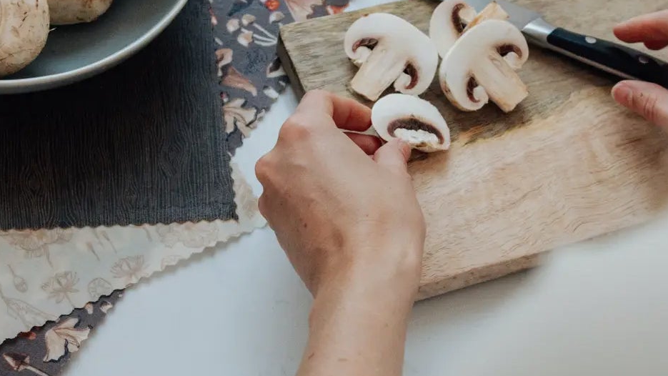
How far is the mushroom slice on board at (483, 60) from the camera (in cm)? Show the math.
Edges: (504, 20), (504, 112)
Actual size ≈ 6.6 cm
Size in the image = 112 − 20 = 92 px
Focal length ≈ 1070 px
Distance from the camera = focal length × actual size / size in the image = 1070 × 6.6 / 92 = 76.8 cm
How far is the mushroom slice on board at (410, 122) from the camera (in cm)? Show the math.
Edges: (371, 110), (450, 133)
Actual size ≈ 5.7 cm
Size in the image = √((450 − 371)² + (133 − 110)²) = 82 px
Distance from the camera = focal length × actual size / size in the image = 1070 × 5.7 / 82 = 74.4 cm
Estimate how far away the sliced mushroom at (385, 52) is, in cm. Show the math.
Edges: (344, 52), (437, 52)
Actual size ≈ 6.7 cm
Size in the image = 437 − 344 = 93 px
Distance from the camera = focal length × actual size / size in the image = 1070 × 6.7 / 93 = 77.1 cm
